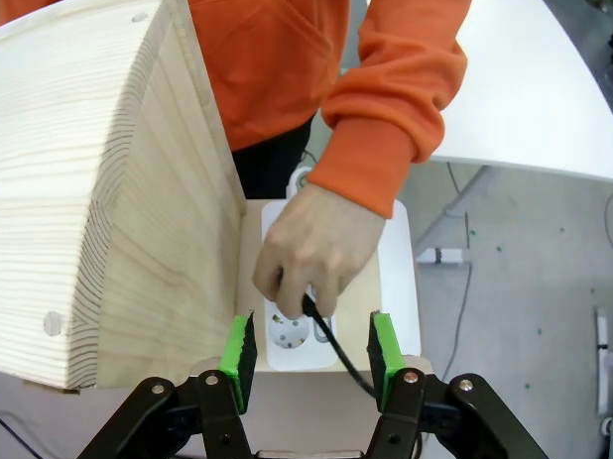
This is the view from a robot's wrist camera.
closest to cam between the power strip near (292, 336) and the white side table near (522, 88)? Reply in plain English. The power strip near (292, 336) and the white side table near (522, 88) differ in depth, and the closer of them is the power strip.
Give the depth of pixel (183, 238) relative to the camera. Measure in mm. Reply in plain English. The z-distance from the camera to pixel (183, 238) is 211 mm.
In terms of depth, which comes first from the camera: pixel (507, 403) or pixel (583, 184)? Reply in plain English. Weighing pixel (507, 403) against pixel (583, 184) for camera distance, the nearer is pixel (507, 403).
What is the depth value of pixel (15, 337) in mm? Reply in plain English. Pixel (15, 337) lies at roughly 87 mm from the camera.
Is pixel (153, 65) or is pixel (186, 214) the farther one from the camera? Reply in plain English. Of pixel (153, 65) and pixel (186, 214), the one sitting further away is pixel (186, 214).
